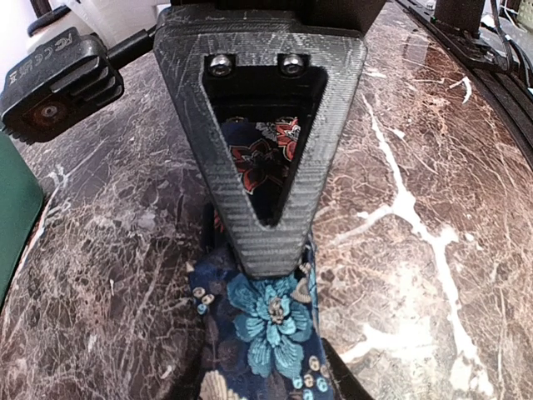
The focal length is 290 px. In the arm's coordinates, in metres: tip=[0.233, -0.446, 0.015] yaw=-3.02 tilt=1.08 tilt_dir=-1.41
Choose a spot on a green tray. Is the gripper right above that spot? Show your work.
Green tray: pixel (21, 193)
Where the gripper would land: (266, 352)
Gap right in the picture ≈ -0.149 m
Gap up in the picture ≈ 0.074 m
Picture right, in the arm's axes = (cos(yaw), sin(yaw)) = (cos(-3.02), sin(-3.02)) = (-0.993, -0.121)
Picture up, in the arm's axes = (-sin(yaw), cos(yaw)) = (0.121, -0.993)
Move = gap right · picture right + gap up · picture up = -0.149 · (-0.993, -0.121) + 0.074 · (0.121, -0.993) = (0.157, -0.055) m
Goal = tip + move = (0.233, -0.446) + (0.157, -0.055) = (0.390, -0.501) m
Distance to move = √(0.157² + (-0.055)²) = 0.166 m
Lined up (within 0.02 m)? 0.166 ≥ 0.02, so no
